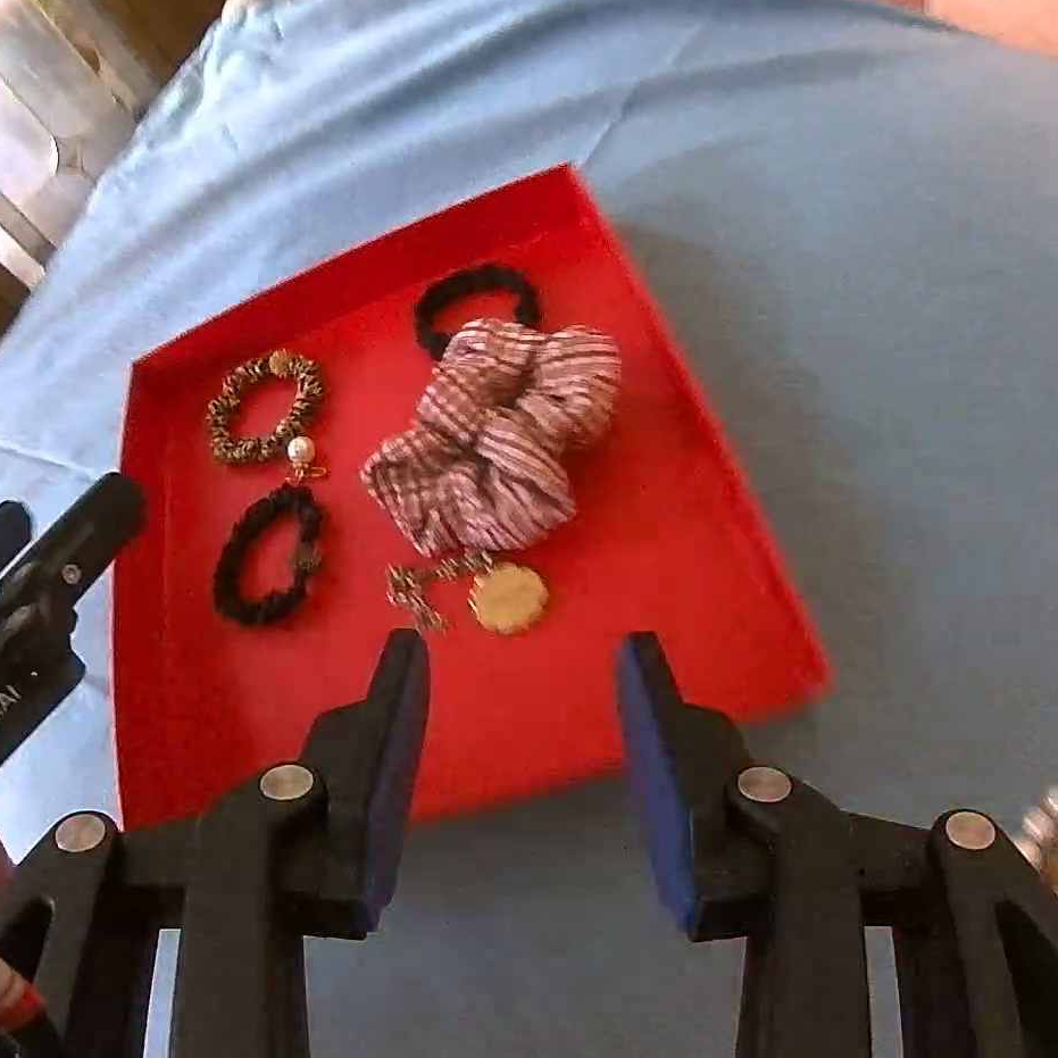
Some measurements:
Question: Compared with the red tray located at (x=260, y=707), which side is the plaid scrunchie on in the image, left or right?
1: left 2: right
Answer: 2: right

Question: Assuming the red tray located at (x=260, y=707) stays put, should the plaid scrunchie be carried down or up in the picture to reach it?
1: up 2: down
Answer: 2: down

